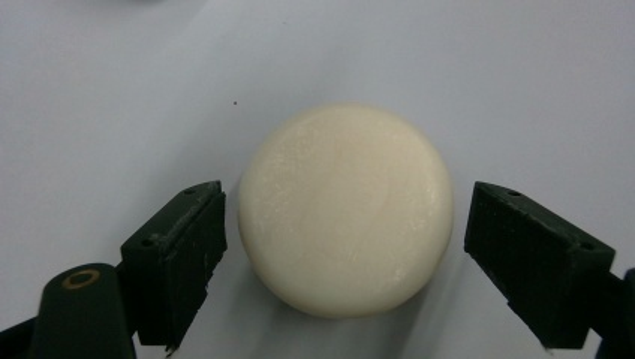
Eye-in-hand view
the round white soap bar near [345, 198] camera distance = 92mm
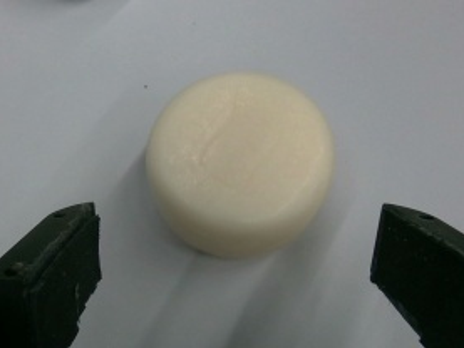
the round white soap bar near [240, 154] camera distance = 118mm
